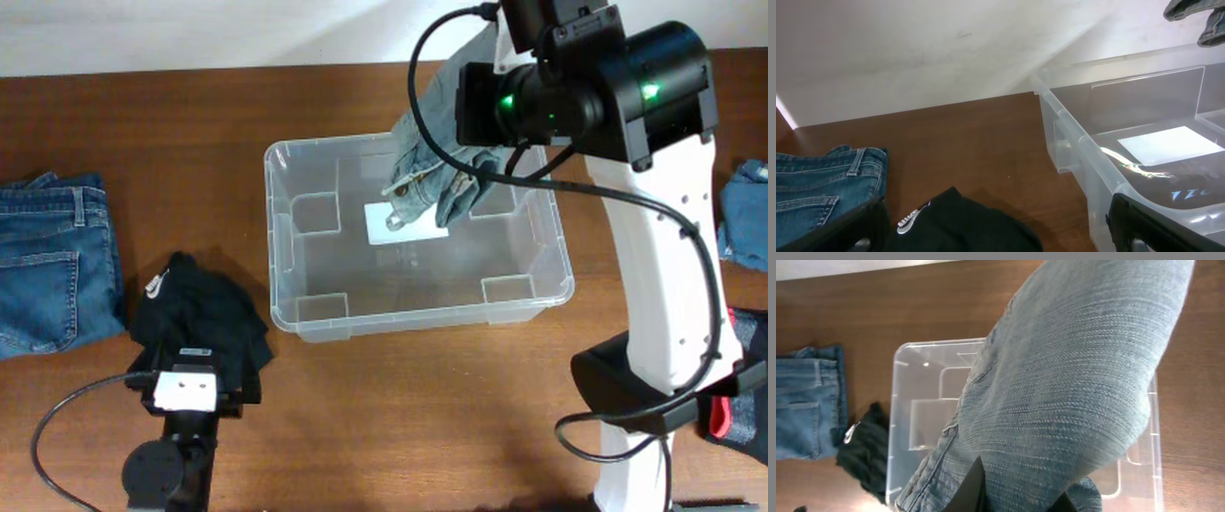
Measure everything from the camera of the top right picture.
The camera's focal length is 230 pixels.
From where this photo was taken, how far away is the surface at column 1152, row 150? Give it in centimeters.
Looks like 34.7 cm.
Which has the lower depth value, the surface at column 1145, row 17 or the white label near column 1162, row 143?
That would be the white label near column 1162, row 143.
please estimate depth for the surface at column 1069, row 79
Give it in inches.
Approximately 13.7 in.
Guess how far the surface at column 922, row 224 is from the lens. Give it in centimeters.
Maybe 23.3 cm.
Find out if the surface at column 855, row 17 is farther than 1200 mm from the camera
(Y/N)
N
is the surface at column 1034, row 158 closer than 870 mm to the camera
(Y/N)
Y
